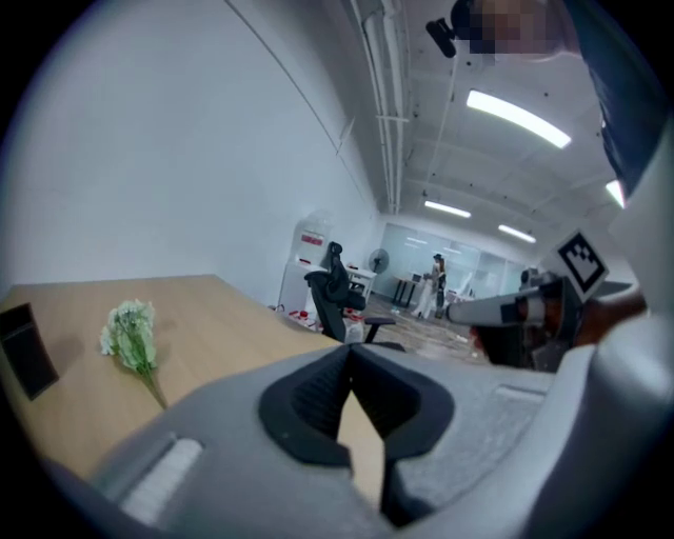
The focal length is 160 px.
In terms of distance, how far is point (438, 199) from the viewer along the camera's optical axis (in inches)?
166.70

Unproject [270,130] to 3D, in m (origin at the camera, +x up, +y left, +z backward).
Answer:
(0.884, 0.475, -0.771)

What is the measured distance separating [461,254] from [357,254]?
10.800 feet

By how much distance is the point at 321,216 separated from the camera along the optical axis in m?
1.368

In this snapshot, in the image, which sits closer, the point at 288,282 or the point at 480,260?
the point at 288,282

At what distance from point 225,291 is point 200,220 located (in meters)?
0.386

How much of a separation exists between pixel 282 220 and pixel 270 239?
194 mm

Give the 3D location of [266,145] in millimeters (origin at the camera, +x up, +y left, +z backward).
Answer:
(783, 495, -810)

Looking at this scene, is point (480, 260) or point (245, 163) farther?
point (480, 260)

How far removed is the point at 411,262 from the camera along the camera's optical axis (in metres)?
4.726

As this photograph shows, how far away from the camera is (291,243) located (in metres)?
1.402

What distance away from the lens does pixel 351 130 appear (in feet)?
5.473

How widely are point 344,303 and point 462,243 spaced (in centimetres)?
440.2

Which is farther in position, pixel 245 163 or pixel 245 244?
pixel 245 244

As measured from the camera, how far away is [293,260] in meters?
1.424

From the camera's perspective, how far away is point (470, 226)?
409.0 centimetres

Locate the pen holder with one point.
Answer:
[26,353]

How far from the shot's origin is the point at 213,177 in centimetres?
60.3
